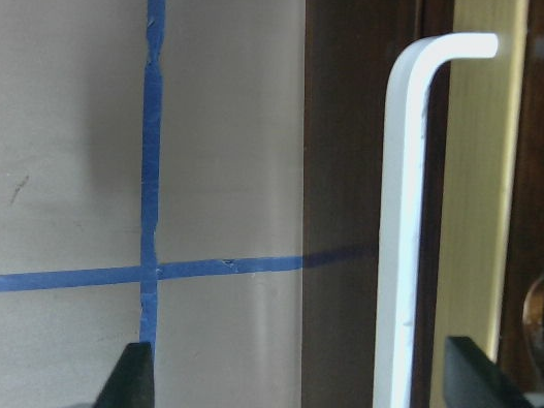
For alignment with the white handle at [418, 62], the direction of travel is right.
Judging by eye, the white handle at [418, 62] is 14.2 cm from the camera.
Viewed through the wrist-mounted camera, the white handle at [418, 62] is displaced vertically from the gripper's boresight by 9.3 cm up.
